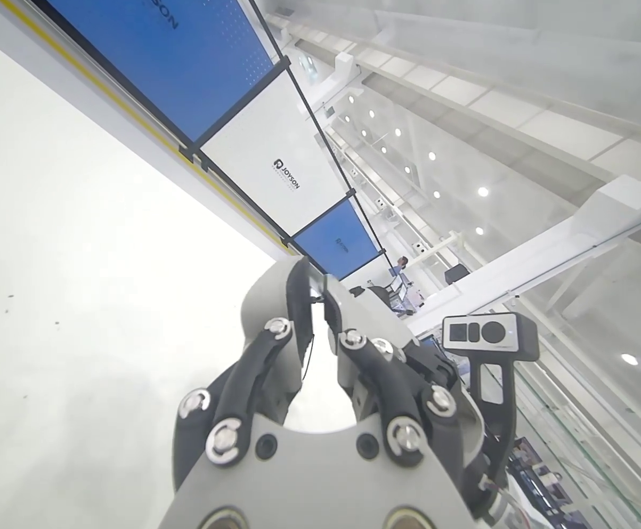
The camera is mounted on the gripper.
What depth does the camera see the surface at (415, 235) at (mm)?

5196 mm

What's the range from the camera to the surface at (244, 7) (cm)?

157.0 cm

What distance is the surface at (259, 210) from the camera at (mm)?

2551 mm

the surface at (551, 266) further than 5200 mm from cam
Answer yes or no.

no

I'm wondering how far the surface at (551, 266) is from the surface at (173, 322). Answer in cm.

357.6 cm

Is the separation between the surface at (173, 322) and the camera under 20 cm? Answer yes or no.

no

